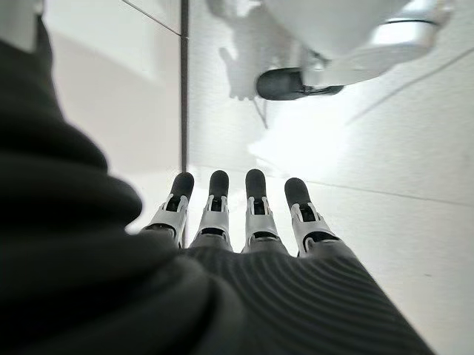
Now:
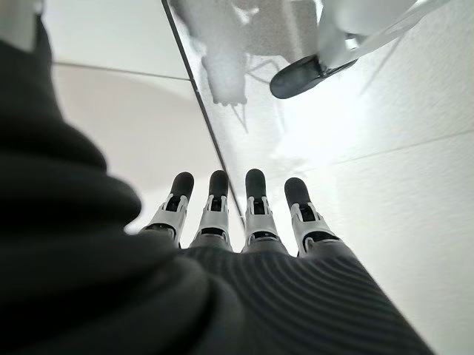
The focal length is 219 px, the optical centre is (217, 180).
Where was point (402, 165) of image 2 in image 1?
[338, 203]
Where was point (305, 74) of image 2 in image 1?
[289, 83]
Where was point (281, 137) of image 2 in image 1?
[248, 134]
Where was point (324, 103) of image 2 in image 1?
[297, 120]
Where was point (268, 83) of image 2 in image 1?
[254, 78]
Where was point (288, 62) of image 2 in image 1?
[281, 66]
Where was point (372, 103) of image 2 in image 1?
[337, 137]
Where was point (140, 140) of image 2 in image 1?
[88, 67]
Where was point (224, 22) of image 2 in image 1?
out of view
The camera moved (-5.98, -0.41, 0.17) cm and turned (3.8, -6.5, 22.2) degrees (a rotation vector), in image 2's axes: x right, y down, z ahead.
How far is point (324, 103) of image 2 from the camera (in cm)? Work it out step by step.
Same point in image 1: (297, 120)
Lens distortion: small
With the camera's turn undone = (297, 120) rotated by (-3.8, 6.5, -22.2) degrees = (297, 102)
Disparity in x = 297 − 324 = -27 px
Pixels from centre = 297 − 217 = 80 px
Depth = (focal length × move right − pixels from centre × move ahead) ÷ disparity = (219 × (-5.98) − 80 × 0.17) ÷ (-27) = (-1309.62 − 13.6) ÷ (-27) = -1323.22 ÷ (-27) = 49.0 cm
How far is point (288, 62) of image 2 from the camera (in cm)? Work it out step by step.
Same point in image 1: (281, 66)
Lens distortion: small
With the camera's turn undone = (281, 66) rotated by (-3.8, 6.5, -22.2) degrees = (260, 61)
Disparity in x = 260 − 288 = -28 px
Pixels from centre = 260 − 217 = 43 px
Depth = (focal length × move right − pixels from centre × move ahead) ÷ disparity = (219 × (-5.98) − 43 × 0.17) ÷ (-28) = (-1309.62 − 7.31) ÷ (-28) = -1316.93 ÷ (-28) = 47.0 cm
